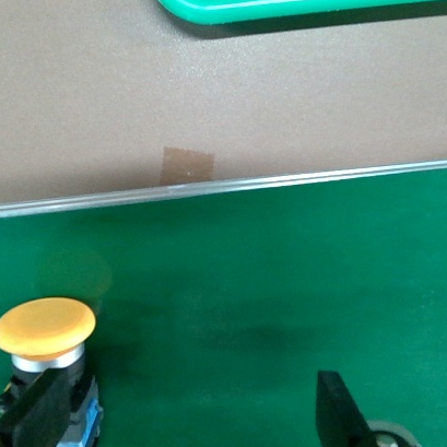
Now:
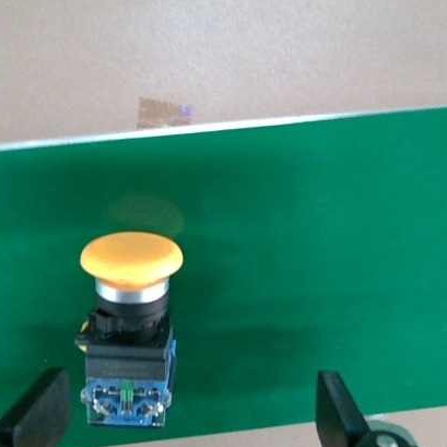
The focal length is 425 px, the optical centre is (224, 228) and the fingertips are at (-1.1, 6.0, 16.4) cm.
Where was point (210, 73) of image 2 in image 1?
[231, 123]
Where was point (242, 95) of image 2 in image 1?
[262, 142]
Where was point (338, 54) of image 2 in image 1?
[354, 102]
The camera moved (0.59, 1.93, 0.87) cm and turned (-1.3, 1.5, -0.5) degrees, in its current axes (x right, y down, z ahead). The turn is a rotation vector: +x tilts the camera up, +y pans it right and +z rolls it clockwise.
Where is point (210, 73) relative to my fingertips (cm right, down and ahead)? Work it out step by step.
Same point in image 1: (231, 123)
Lens distortion: small
With the camera's turn undone = (231, 123) rotated by (1.3, -1.5, 0.5) degrees = (221, 113)
Parallax in y = 113 - 73 = 40 px
Pixels from centre = 113 - 228 = -115 px
Depth = (focal length * move down - pixels from centre * move ahead) / parallax = (425 * 1.93 - (-115) * 0.87) / 40 = (820.25 - (-100.05)) / 40 = 920.3 / 40 = 23.0 cm
Right of the camera = (x - centre x) * depth / focal length = (210 - 224) * 23.0 / 425 = -0.8 cm
Down from the camera = (y - centre y) * depth / focal length = (73 - 228) * 23.0 / 425 = -8.4 cm
Offset = (right, down, depth) - fingertips = (-0.8, -8.4, 23.0) - (-1.1, 6.0, 16.4) = (0.3, -14.4, 6.6) cm
Between the fingers? no
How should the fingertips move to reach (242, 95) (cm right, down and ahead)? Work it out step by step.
Same point in image 1: (262, 142)
Lens distortion: small
With the camera's turn undone = (262, 142) rotated by (1.3, -1.5, 0.5) degrees = (252, 132)
Parallax in y = 132 - 95 = 37 px
Pixels from centre = 132 - 228 = -96 px
Depth = (focal length * move down - pixels from centre * move ahead) / parallax = (425 * 1.93 - (-96) * 0.87) / 37 = (820.25 - (-83.52)) / 37 = 903.77 / 37 = 24.4 cm
Right of the camera = (x - centre x) * depth / focal length = (242 - 224) * 24.4 / 425 = 1.0 cm
Down from the camera = (y - centre y) * depth / focal length = (95 - 228) * 24.4 / 425 = -7.6 cm
Offset = (right, down, depth) - fingertips = (1.0, -7.6, 24.4) - (-1.1, 6.0, 16.4) = (2.1, -13.6, 8.0) cm
Between the fingers? no
